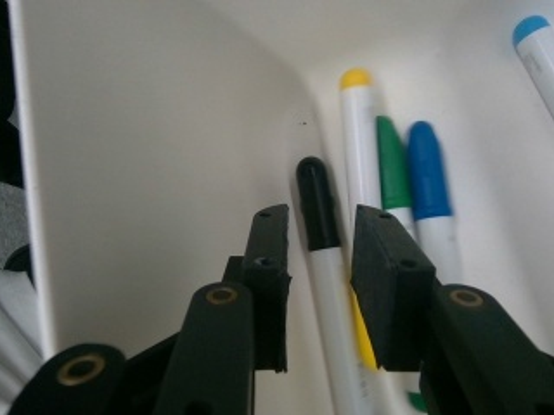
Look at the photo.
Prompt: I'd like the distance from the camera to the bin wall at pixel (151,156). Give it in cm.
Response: 10.1 centimetres.

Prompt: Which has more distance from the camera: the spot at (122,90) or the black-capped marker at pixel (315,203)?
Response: The black-capped marker at pixel (315,203).

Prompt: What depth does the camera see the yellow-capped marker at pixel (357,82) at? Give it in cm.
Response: 19.0 centimetres.

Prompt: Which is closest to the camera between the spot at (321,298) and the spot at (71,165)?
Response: The spot at (71,165).

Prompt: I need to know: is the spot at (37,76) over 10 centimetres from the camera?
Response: Nope.

